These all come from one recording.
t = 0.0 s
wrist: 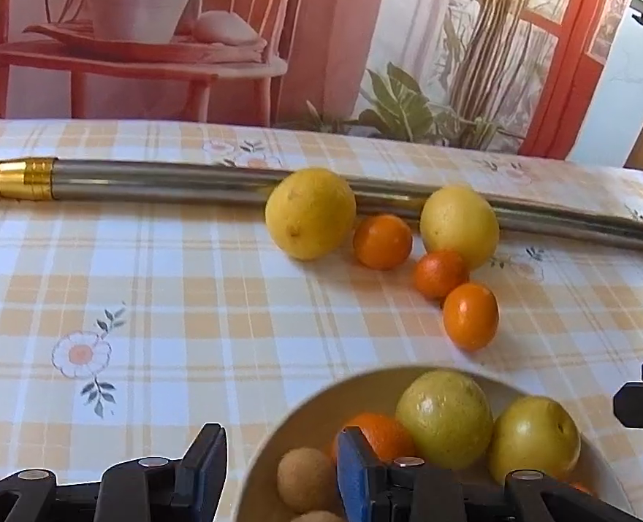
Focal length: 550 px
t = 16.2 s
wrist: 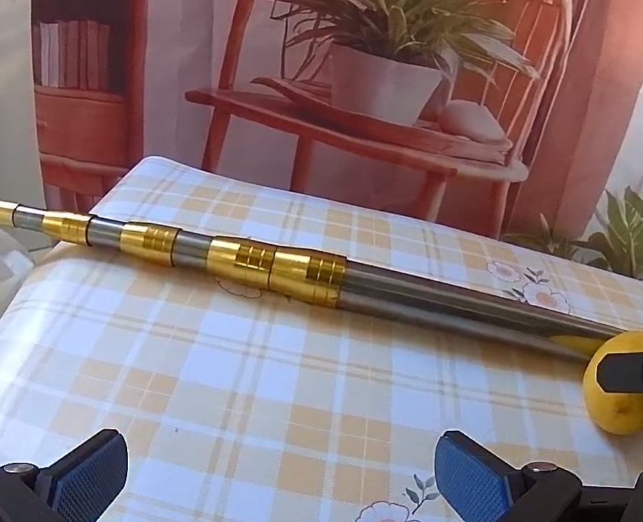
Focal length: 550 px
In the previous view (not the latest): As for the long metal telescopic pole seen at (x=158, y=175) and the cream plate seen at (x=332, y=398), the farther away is the long metal telescopic pole.
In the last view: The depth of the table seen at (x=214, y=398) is 24.9 cm.
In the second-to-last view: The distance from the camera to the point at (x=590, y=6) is 70.3 cm.
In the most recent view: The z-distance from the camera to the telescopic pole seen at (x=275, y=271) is 31.0 cm.
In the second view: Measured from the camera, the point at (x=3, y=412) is 21.4 cm away.
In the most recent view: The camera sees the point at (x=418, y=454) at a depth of 24.3 cm.
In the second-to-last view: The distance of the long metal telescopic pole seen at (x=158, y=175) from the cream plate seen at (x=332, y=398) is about 20.2 cm.
